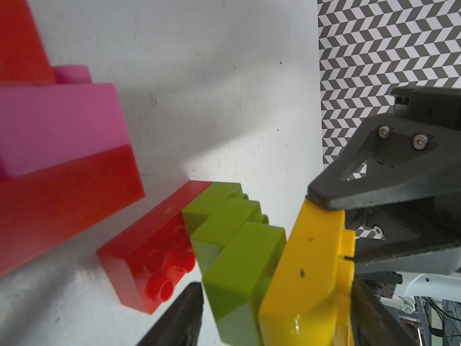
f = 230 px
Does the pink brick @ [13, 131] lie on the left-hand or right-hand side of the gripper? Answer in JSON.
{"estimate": "left"}

